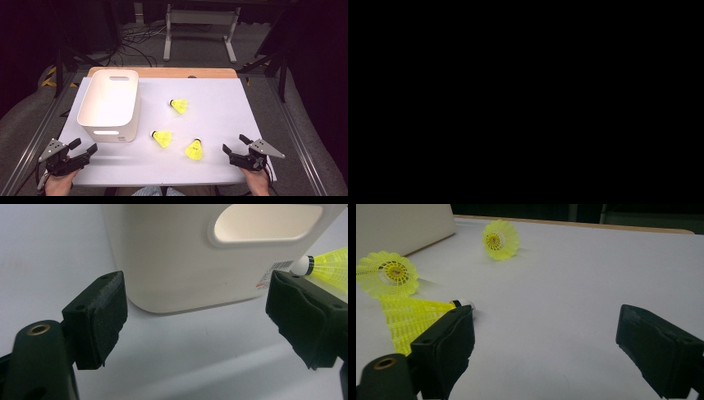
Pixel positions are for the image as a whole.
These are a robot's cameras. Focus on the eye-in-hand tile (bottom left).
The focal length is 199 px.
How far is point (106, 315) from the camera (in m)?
0.08
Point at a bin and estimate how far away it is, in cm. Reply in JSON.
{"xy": [195, 240], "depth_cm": 11.2}
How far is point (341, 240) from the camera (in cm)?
40.5
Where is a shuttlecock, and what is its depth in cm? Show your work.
Pixel: (341, 265)
Endpoints: (330, 251), (339, 289)
Span in the image = √((339 - 330)² + (289 - 251)²) = 39 px
True span ≈ 5.0 cm
Distance = focal length × true span / span in the image = 199 × 5.0 / 39 = 25.5 cm
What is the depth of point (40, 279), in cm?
17.6
